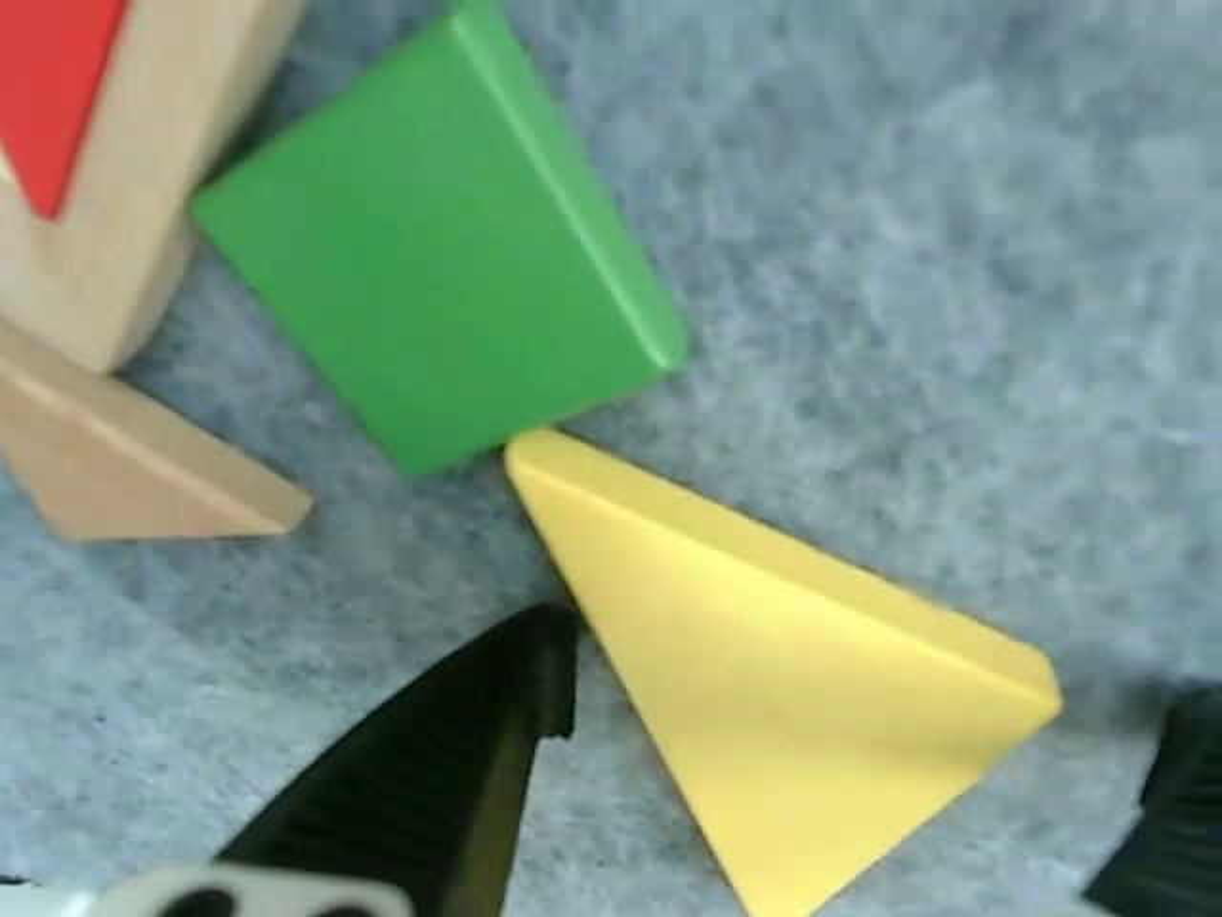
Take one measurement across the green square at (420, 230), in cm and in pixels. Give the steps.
True span: about 3.4 cm
Edges: (339, 100), (542, 425)
Span in pixels = sqrt((542 - 339)^2 + (425 - 100)^2) = 383 px
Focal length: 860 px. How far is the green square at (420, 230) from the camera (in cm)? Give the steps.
Distance = focal length * true span / span in pixels = 860 * 3.4 / 383 = 7.6 cm
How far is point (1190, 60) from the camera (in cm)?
6.8
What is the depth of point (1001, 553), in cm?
9.7
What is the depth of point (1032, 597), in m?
0.099
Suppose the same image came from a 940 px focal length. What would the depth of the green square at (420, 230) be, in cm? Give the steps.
Distance = focal length * true span / span in pixels = 940 * 3.4 / 383 = 8.3 cm
